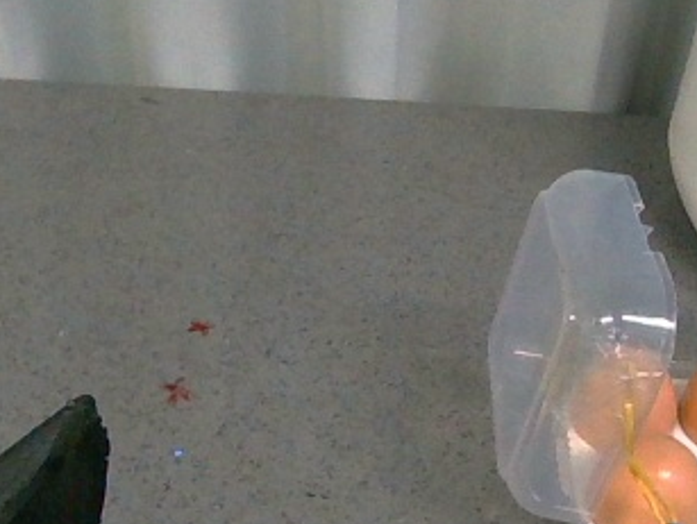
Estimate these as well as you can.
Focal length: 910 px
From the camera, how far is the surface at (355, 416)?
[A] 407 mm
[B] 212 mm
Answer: A
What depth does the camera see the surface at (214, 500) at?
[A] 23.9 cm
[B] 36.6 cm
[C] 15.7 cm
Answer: B
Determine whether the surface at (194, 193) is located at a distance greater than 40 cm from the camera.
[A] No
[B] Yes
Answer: B
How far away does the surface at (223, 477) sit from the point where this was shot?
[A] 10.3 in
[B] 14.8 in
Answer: B
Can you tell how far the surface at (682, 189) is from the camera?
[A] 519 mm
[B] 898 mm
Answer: A
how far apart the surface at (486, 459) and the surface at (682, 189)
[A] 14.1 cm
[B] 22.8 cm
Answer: B
